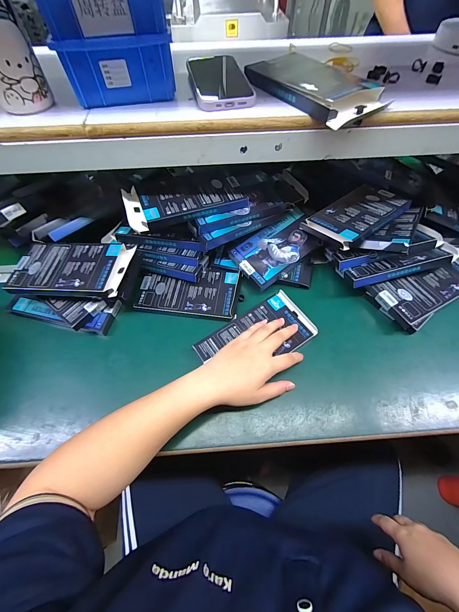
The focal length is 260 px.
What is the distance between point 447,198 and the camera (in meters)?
0.511

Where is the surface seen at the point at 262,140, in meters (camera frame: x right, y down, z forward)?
(0.044, -0.217, 0.342)

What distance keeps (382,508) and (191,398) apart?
0.461 metres

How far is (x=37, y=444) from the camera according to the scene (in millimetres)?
350

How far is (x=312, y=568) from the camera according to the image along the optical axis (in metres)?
0.240

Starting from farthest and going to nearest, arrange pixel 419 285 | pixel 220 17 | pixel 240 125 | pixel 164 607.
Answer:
pixel 220 17
pixel 419 285
pixel 240 125
pixel 164 607

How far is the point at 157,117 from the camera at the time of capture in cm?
32.7

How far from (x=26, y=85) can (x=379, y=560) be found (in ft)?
2.546

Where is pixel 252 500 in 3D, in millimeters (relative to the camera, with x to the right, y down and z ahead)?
(51, 434, 580)

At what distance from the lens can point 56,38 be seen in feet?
0.901

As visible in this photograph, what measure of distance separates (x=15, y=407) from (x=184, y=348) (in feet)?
0.824

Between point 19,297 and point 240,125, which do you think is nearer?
point 240,125

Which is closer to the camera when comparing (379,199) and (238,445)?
(238,445)

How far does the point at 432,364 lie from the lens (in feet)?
1.297

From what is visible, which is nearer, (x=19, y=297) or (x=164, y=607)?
(x=164, y=607)

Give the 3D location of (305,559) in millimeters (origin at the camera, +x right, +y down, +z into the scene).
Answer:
(74, 245, 252)

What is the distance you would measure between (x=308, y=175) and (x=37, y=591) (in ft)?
2.226

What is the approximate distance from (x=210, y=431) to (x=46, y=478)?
187 mm

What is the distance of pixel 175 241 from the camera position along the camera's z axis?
1.488ft

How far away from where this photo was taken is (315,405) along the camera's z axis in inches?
14.58

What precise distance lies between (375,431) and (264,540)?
0.195 metres

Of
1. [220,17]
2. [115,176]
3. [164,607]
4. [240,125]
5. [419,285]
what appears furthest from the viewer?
[220,17]

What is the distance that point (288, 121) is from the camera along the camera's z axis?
32.6 centimetres
